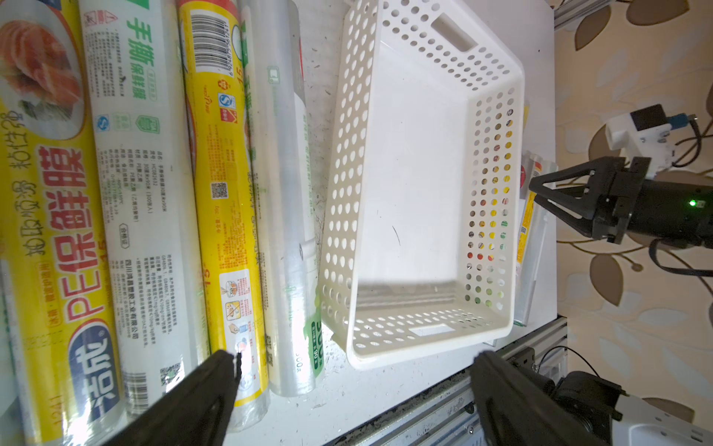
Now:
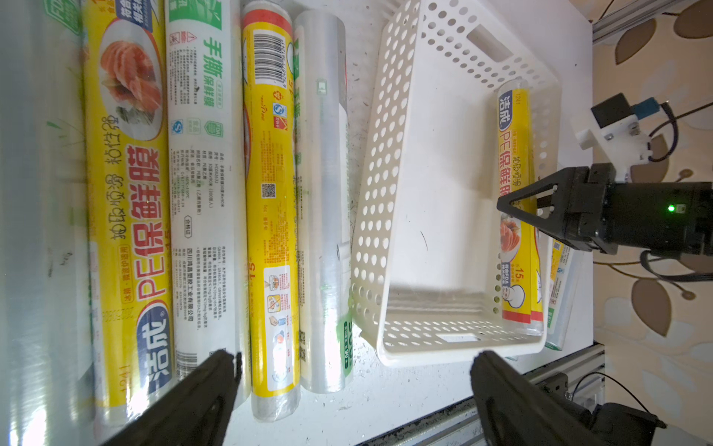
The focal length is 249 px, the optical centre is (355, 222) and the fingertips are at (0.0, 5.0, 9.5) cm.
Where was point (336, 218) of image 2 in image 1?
[297, 215]
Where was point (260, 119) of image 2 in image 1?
[204, 112]
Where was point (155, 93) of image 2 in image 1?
[72, 84]
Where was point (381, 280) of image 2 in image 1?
[349, 283]
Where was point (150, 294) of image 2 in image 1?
[83, 314]
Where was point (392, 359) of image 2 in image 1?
[363, 361]
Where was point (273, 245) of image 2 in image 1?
[228, 248]
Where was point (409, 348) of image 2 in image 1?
[381, 347]
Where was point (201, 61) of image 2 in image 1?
[126, 46]
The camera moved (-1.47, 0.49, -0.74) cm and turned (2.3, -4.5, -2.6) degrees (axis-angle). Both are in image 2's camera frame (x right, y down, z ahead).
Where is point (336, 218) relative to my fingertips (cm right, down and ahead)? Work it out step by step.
Match in image 1: (297, 215)
Lens distortion: small
Corrected for the turn = (297, 215) rotated by (-2.3, 4.5, 2.6) degrees = (317, 223)
Shift in x = 317 - 336 = -19 px
Pixels from centre = 317 - 355 = -38 px
Depth = (focal length * move right - pixels from centre * move ahead) / shift = (249 * (-1.47) - (-38) * (-0.74)) / (-19) = (-366.03 - 28.12) / (-19) = -394.15 / (-19) = 20.7 cm
Right of the camera = (x - centre x) * depth / focal length = (336 - 355) * 20.7 / 249 = -1.6 cm
Down from the camera = (y - centre y) * depth / focal length = (218 - 222) * 20.7 / 249 = -0.3 cm
Offset = (right, down, depth) - fingertips = (-1.6, -0.3, 20.7) - (0.0, 5.0, 9.5) = (-1.6, -5.3, 11.2) cm
Is that point where the fingertips would close? no
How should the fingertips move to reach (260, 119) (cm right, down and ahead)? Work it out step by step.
Match in image 1: (204, 112)
Lens distortion: small
Corrected for the turn = (204, 112) rotated by (-2.3, 4.5, 2.6) degrees = (236, 122)
Shift in x = 236 - 260 = -24 px
Pixels from centre = 236 - 355 = -119 px
Depth = (focal length * move right - pixels from centre * move ahead) / shift = (249 * (-1.47) - (-119) * (-0.74)) / (-24) = (-366.03 - 88.06) / (-24) = -454.09 / (-24) = 18.9 cm
Right of the camera ≈ -7.2 cm
Down from the camera ≈ -7.3 cm
Offset = (right, down, depth) - fingertips = (-7.2, -7.3, 18.9) - (0.0, 5.0, 9.5) = (-7.2, -12.3, 9.4) cm
Is that point where the fingertips would close? no
